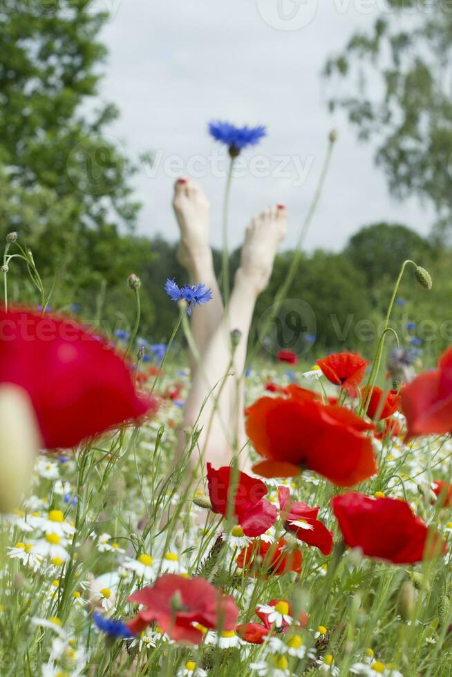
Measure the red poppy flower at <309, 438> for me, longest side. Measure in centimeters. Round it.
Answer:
8 cm end to end.
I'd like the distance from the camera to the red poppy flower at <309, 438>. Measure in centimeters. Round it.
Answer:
The camera is 63 cm from the red poppy flower at <309, 438>.
